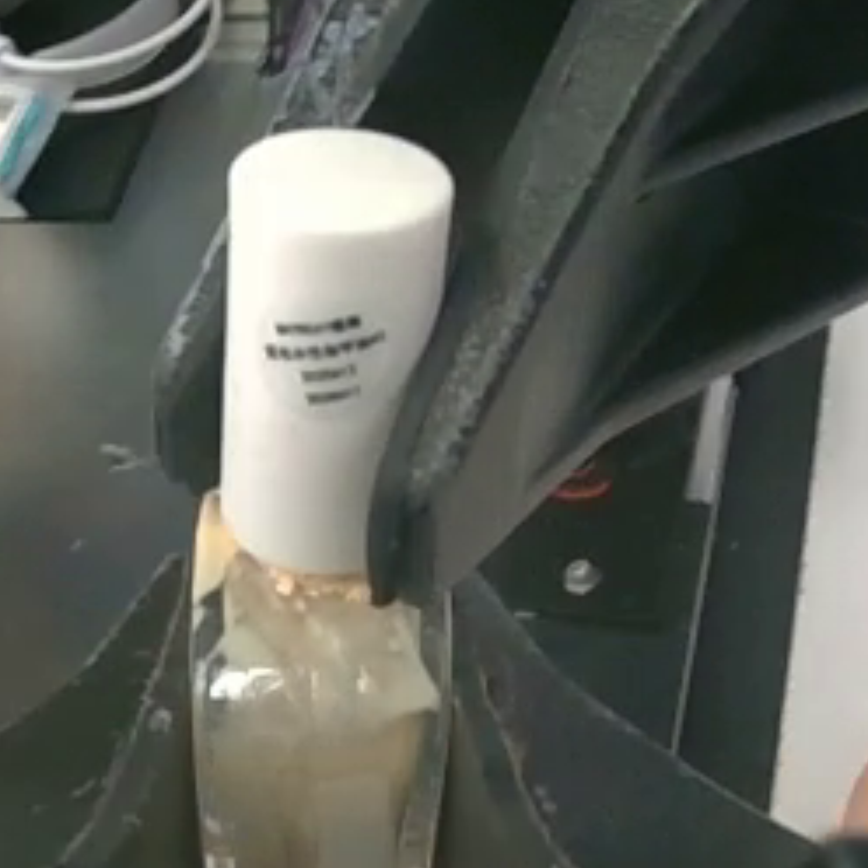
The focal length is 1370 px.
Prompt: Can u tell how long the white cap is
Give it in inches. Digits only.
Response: 1.4

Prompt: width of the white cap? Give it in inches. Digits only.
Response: 0.6

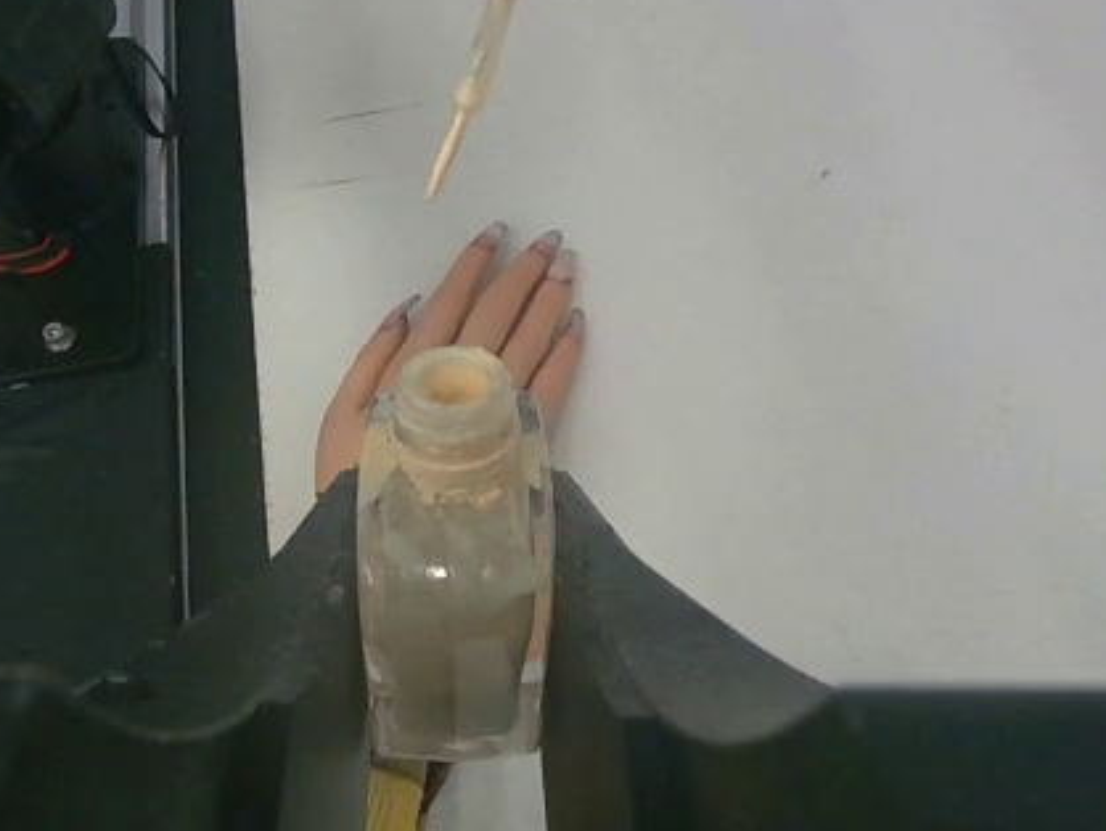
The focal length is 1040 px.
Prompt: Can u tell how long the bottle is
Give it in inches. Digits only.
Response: 1.8

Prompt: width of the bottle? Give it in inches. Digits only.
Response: 0.8

